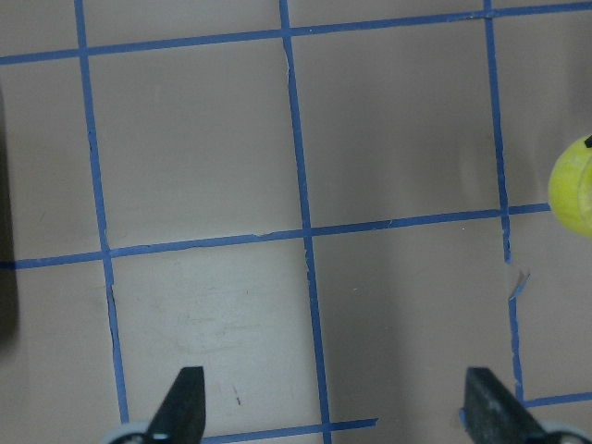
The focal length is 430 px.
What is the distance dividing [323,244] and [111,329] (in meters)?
0.272

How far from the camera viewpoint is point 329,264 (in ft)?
1.689

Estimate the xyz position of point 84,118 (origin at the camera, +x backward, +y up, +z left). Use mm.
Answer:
(-502, 123, 251)

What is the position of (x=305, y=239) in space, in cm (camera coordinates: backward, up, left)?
(-51.3, -1.8, -0.9)

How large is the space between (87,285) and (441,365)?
1.430 feet

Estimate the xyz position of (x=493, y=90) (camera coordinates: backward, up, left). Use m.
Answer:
(-0.514, 0.160, -0.234)

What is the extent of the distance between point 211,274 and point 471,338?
1.062ft

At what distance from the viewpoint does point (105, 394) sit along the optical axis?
0.512 metres

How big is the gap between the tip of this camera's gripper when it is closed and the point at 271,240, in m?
0.357

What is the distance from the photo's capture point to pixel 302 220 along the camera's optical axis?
0.512 meters

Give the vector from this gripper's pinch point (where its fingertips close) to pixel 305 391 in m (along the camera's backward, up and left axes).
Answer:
(-0.358, -0.146, 0.004)

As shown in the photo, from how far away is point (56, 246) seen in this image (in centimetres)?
50.6

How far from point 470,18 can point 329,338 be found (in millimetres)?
418

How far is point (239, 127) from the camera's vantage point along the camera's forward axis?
0.507 meters

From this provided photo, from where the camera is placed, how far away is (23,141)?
501 mm

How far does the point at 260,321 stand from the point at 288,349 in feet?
0.156

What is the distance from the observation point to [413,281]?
1.699 ft

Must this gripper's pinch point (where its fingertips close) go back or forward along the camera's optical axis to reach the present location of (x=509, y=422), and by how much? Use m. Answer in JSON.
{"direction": "back", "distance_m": 0.046}

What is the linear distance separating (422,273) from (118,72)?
0.431m

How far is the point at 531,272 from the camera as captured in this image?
52.1cm

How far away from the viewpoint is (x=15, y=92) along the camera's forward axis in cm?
49.9

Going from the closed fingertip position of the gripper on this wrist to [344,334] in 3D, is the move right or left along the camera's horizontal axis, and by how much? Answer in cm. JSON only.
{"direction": "right", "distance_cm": 4.3}
